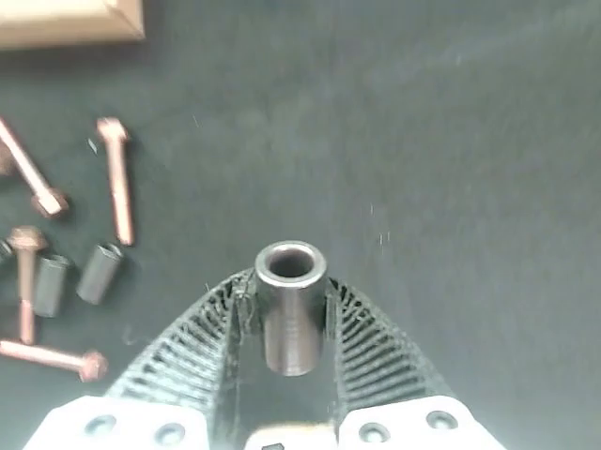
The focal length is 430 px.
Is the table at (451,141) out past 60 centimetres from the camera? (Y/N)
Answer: N.
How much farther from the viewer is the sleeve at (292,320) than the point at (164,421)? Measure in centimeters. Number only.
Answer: 4.5
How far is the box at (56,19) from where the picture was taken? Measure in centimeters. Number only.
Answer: 25.0
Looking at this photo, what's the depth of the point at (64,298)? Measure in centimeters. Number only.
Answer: 29.5
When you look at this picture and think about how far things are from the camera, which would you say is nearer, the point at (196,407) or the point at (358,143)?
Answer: point at (196,407)
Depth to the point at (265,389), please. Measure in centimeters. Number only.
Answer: 28.7
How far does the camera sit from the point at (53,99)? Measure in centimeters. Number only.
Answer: 29.0
